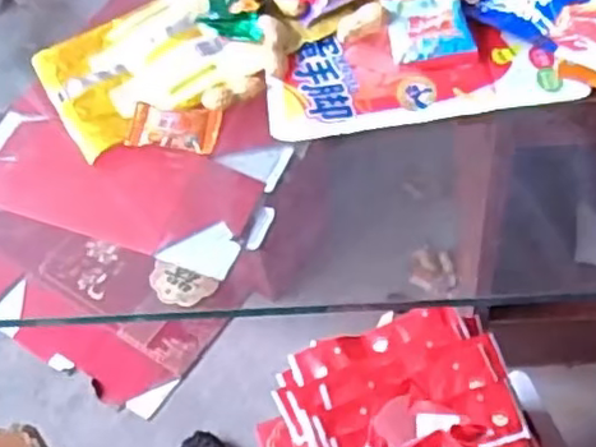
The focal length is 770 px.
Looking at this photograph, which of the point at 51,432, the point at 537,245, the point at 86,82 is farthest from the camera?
the point at 51,432

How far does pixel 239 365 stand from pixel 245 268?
115mm

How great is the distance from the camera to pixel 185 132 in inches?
17.95

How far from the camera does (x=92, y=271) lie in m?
0.98

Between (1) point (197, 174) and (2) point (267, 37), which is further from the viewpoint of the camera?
(1) point (197, 174)

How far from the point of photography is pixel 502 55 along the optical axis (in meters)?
0.46

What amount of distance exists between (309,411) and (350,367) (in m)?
0.05

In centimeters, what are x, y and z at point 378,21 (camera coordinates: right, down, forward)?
(4.8, -11.9, 45.8)

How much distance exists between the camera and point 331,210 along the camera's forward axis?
1535mm

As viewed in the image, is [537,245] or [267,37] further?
[537,245]

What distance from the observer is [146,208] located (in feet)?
3.25

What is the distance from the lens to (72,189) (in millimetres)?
935

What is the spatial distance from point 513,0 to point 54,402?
26.79 inches

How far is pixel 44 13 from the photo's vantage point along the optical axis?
1.25 meters

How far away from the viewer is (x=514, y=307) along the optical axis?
2.402 ft

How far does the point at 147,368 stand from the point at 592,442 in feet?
1.65

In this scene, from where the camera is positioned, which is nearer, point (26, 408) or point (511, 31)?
point (511, 31)

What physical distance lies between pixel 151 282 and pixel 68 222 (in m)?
0.12

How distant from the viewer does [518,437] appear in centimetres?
56.7

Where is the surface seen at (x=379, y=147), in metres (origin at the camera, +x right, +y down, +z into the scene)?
(0.157, -0.143, 1.457)

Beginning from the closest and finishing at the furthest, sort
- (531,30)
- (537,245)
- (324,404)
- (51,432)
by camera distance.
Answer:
(531,30) < (324,404) < (537,245) < (51,432)

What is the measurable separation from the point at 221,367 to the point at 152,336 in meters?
0.09

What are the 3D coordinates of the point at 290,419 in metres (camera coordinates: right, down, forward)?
(-0.005, 0.154, 0.599)
